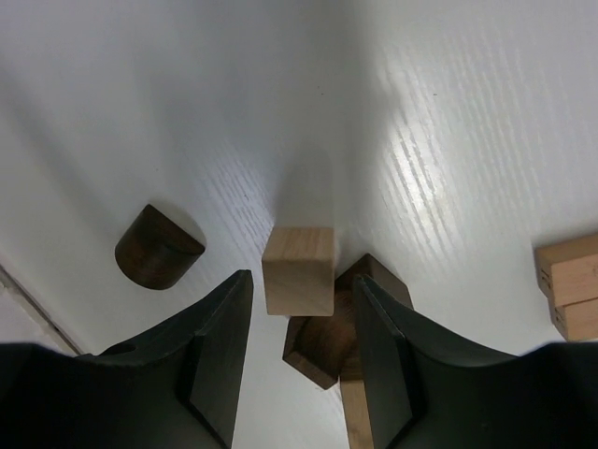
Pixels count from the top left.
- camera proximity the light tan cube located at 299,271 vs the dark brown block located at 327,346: the light tan cube
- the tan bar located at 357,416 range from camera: 7.3 in
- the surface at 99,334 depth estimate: 8.4 in
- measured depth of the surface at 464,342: 3.2 in
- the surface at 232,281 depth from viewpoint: 5.2 in
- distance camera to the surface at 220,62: 5.7 in
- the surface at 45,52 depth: 5.8 in
